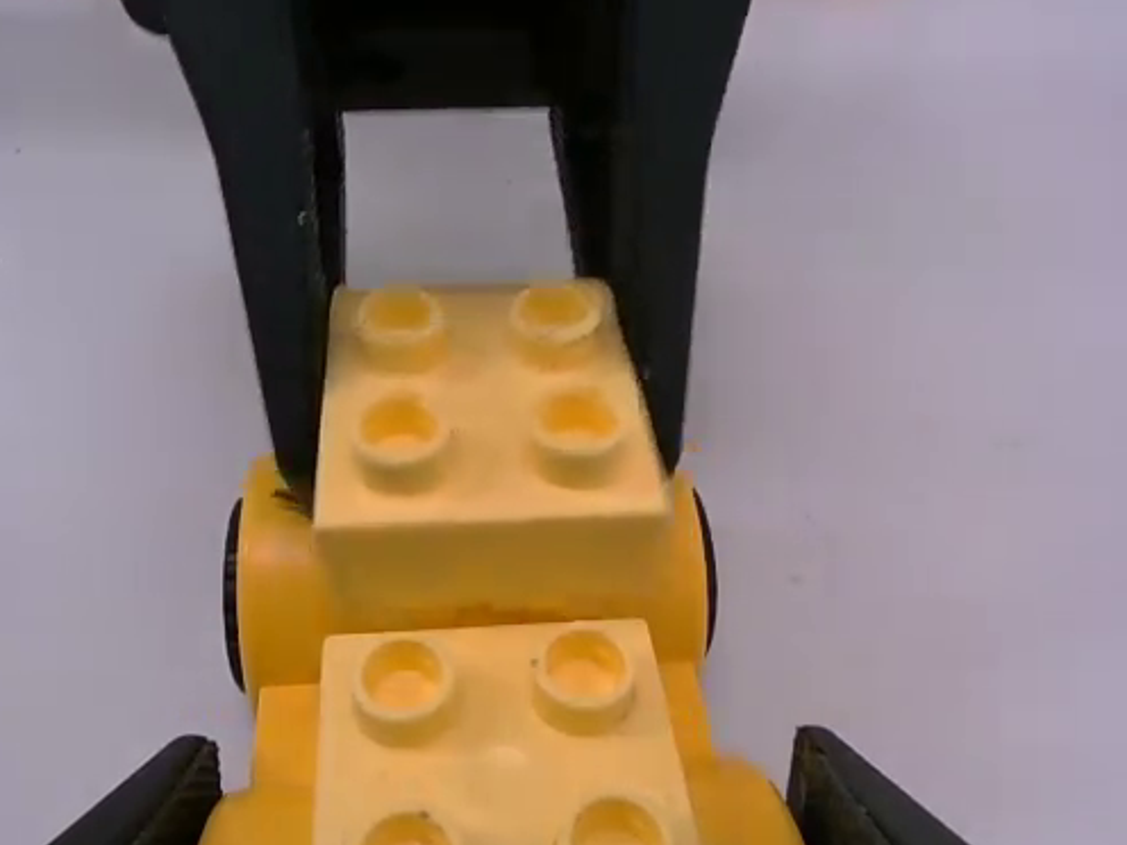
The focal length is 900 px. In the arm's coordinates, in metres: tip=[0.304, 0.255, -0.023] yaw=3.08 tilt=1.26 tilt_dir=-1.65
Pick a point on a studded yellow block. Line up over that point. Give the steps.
Studded yellow block: pixel (507, 791)
Where the gripper would land: (502, 789)
Error right in the image: about 0.000 m
Error up in the image: about -0.011 m
Image right, in the arm's axes = (cos(yaw), sin(yaw)) = (cos(3.08), sin(3.08)) = (-0.998, 0.062)
Image up, in the arm's axes = (-sin(yaw), cos(yaw)) = (-0.062, -0.998)
Move = error right * image right + error up * image up = 0.000 * (-0.998, 0.062) + (-0.011) * (-0.062, -0.998) = (0.001, 0.011) m
Target = tip + move = (0.304, 0.255) + (0.001, 0.011) = (0.305, 0.266) m
Length of the move = sqrt(0.001^2 + 0.011^2) = 0.011 m
Already lined up (within 0.02 m)? 0.011 < 0.02, so yes
